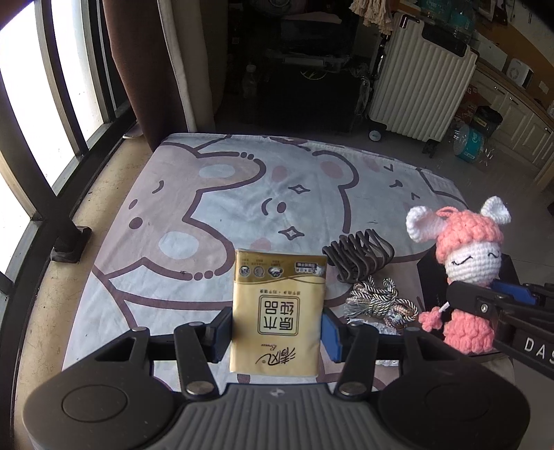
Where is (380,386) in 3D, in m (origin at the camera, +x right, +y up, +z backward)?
(0.129, -0.165, -0.272)

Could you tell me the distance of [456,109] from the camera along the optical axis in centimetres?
70.5

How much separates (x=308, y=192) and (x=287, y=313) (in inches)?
13.08

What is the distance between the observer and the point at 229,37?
0.773 metres

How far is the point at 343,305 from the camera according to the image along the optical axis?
32.8 cm

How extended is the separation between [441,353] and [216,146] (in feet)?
1.677

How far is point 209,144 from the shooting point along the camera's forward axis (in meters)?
0.485

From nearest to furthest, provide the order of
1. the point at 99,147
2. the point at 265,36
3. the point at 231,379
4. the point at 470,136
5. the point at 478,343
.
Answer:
1. the point at 478,343
2. the point at 231,379
3. the point at 99,147
4. the point at 265,36
5. the point at 470,136

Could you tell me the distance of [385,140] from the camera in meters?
0.910

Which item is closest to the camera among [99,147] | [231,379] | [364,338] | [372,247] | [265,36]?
[364,338]

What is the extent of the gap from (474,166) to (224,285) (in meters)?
1.313

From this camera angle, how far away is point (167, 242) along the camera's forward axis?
1.182 ft

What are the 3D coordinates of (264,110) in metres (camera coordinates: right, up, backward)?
(-0.039, 0.478, -0.771)

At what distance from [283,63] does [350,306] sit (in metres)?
0.778

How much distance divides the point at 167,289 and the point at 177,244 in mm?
72

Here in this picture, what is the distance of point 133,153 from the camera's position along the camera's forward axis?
565mm

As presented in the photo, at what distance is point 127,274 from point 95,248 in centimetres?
15.7

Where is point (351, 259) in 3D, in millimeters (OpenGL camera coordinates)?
(96, -7, -318)

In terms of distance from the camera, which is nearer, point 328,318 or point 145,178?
point 328,318

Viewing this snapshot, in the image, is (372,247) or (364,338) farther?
(372,247)

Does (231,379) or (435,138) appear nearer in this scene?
(231,379)

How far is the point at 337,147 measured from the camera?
0.510 m

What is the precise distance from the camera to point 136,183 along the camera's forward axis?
1.458ft
